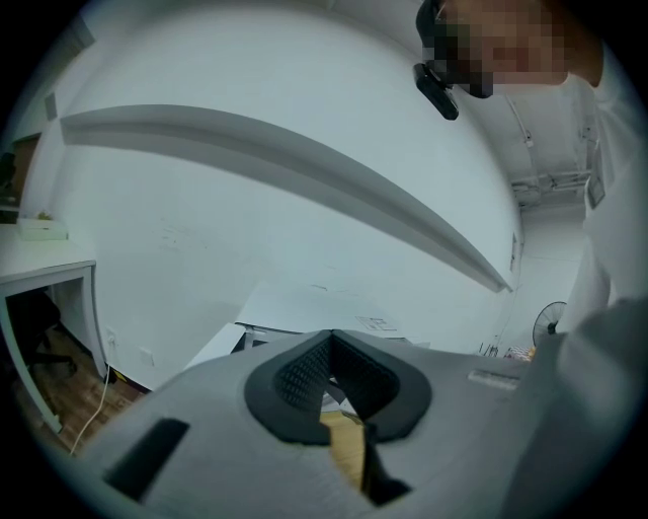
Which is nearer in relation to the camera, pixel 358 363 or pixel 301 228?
pixel 358 363

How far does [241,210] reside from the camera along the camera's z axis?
21.17 inches

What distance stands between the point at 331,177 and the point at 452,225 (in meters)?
0.700

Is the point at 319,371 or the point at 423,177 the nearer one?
the point at 319,371

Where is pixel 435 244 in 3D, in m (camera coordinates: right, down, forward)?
(0.707, -0.086, 0.856)

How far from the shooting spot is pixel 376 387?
63 millimetres

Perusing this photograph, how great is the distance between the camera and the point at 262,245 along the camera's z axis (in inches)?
22.62

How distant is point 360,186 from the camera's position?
0.658 meters

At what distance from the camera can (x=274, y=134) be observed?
0.457m

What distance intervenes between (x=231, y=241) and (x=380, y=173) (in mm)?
640

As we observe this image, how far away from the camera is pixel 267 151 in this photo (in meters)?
0.537

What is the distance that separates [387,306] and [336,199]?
0.613 meters

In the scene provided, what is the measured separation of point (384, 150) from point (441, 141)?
0.514 metres

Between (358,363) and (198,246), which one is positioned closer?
(358,363)

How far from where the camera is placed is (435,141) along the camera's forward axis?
62.1cm

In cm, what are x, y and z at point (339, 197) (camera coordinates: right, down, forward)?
(6.2, -26.9, 64.4)

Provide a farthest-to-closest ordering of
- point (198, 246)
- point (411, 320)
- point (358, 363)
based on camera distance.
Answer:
point (411, 320), point (198, 246), point (358, 363)

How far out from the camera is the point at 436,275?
88.4 centimetres

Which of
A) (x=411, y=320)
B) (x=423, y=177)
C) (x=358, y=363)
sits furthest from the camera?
(x=411, y=320)

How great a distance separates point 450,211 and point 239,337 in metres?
1.014

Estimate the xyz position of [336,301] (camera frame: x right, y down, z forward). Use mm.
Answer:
(35, 140, 480)

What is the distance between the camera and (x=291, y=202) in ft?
1.932

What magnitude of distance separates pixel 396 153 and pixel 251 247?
0.725 metres
